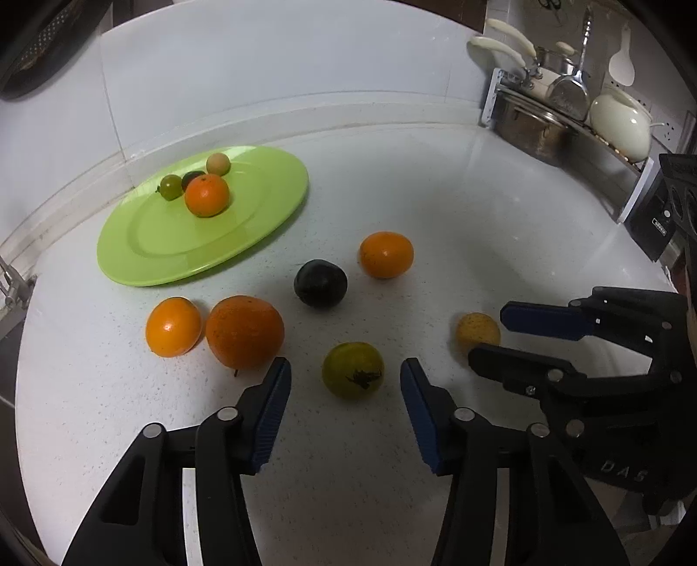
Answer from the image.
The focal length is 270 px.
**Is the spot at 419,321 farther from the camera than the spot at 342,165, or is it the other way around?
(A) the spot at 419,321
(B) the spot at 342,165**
(B)

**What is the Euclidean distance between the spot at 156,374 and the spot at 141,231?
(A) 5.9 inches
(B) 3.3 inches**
(A)

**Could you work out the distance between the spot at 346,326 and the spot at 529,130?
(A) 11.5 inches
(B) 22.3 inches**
(B)

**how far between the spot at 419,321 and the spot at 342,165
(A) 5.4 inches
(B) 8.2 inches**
(B)

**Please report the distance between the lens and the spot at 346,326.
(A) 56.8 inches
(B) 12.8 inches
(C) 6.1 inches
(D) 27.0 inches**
(C)

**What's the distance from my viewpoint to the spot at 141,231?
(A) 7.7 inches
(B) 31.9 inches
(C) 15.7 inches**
(A)

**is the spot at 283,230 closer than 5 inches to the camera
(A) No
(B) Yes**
(A)

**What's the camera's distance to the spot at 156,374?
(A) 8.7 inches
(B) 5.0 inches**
(B)

